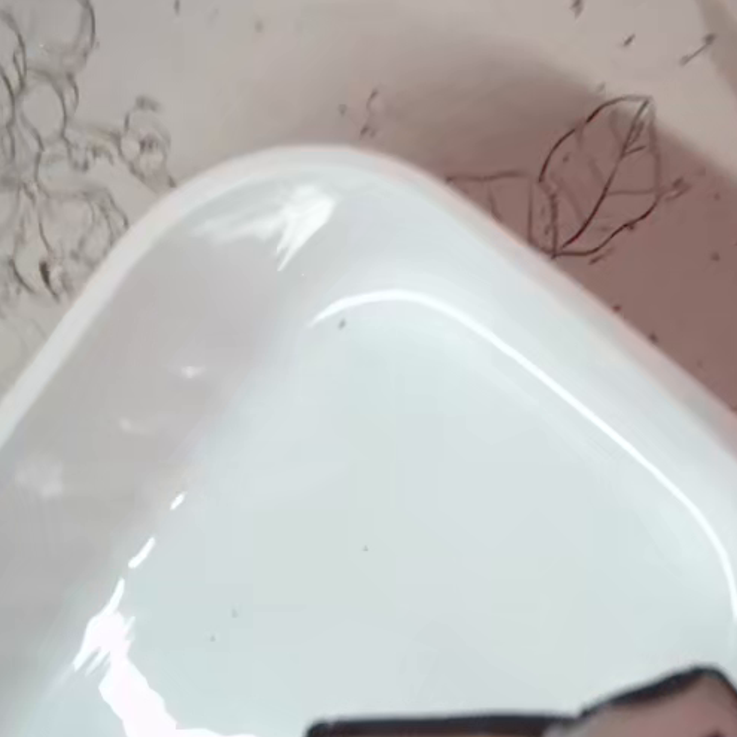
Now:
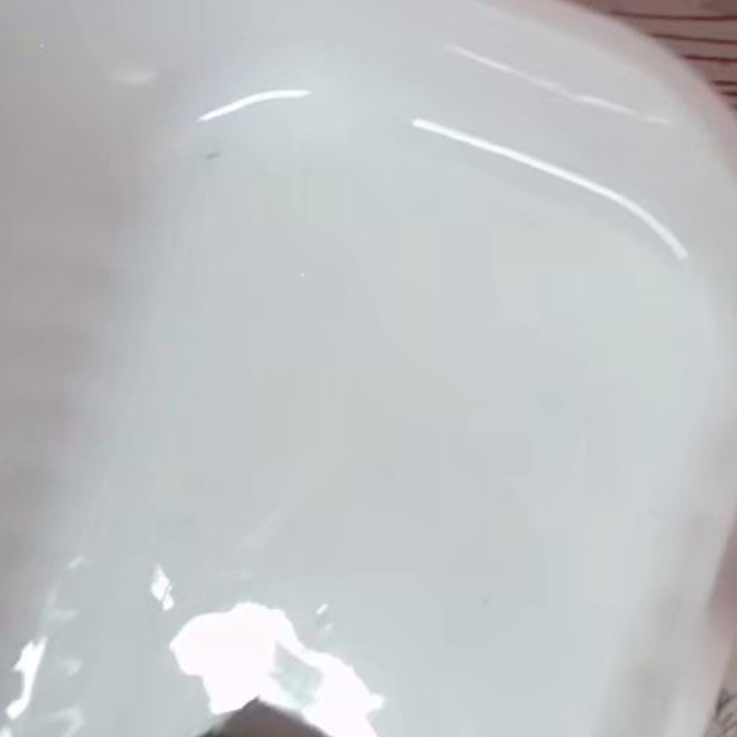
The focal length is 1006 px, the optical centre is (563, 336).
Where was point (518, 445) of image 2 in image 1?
[417, 247]
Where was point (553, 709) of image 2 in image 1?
[444, 468]
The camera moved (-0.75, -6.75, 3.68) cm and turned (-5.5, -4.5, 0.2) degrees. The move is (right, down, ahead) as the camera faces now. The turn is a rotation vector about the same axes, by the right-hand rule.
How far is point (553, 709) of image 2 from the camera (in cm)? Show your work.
Match in image 1: (444, 468)
Lens distortion: small, but non-square pixels can throw off triangulation
Depth by eye ≈ 21.4 cm
